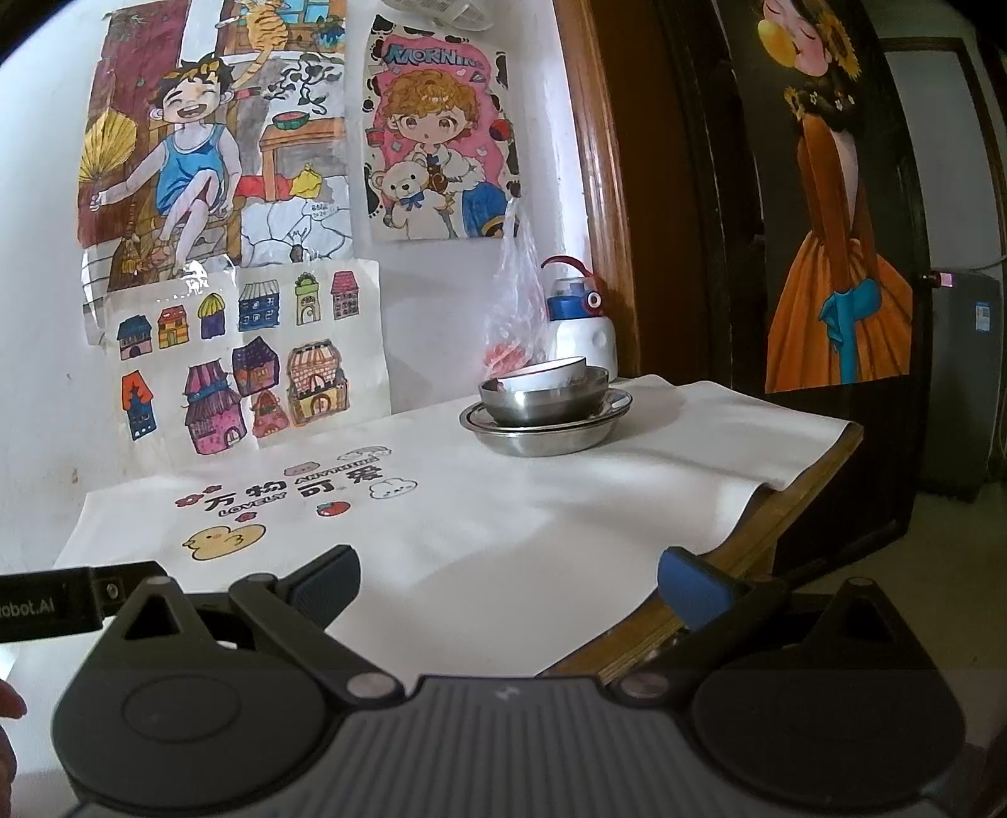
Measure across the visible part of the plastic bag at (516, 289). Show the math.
Actual size: about 7.4 cm
Edges: (491, 288), (543, 291)
Apparent size = sqrt((543 - 491)^2 + (291 - 288)^2) = 52 px
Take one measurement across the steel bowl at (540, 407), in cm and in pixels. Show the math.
Actual size: about 11.7 cm
Edges: (484, 406), (607, 391)
Apparent size = sqrt((607 - 484)^2 + (406 - 391)^2) = 124 px
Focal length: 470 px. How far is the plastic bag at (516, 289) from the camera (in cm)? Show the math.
Depth = focal length * actual size / apparent size = 470 * 7.4 / 52 = 66.9 cm
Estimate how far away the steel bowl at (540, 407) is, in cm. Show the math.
Depth = focal length * actual size / apparent size = 470 * 11.7 / 124 = 44.3 cm
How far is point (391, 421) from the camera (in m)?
0.613
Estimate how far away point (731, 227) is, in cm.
77.0
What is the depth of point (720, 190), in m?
0.745
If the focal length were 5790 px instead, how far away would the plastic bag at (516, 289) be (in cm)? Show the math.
Depth = focal length * actual size / apparent size = 5790 * 7.4 / 52 = 824.0 cm
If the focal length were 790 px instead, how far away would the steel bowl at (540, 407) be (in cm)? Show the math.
Depth = focal length * actual size / apparent size = 790 * 11.7 / 124 = 74.5 cm
